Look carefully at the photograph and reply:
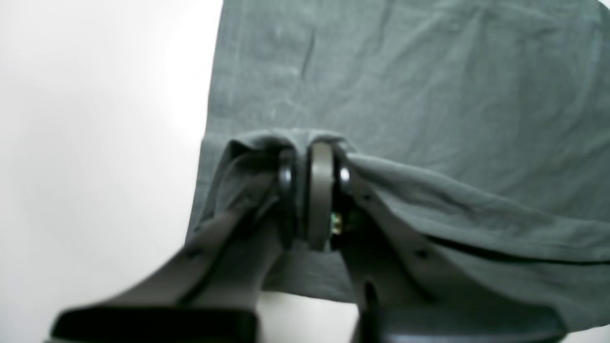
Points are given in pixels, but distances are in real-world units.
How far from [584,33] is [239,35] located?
288mm

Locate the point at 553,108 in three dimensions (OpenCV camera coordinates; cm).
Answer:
(20.1, -5.4, 21.1)

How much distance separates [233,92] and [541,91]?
246 mm

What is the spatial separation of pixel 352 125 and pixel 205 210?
0.119 meters

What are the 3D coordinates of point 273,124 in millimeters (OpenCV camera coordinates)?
(-26, -35, 185)

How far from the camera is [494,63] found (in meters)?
0.206

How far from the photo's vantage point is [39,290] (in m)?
0.165

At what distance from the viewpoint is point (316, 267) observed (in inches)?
7.26

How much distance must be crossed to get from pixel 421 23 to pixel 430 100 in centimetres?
6.1

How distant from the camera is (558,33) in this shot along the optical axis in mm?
213

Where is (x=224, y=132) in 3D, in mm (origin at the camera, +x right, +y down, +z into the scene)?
(-60, -29, 180)

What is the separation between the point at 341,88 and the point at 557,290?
0.223m

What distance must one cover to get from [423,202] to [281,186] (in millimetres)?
126

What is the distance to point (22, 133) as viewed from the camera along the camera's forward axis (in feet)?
0.551

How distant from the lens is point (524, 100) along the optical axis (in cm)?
20.8

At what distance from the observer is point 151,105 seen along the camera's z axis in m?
0.177

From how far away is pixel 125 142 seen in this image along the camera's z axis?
0.174 metres

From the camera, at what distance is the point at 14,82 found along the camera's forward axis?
0.553 feet
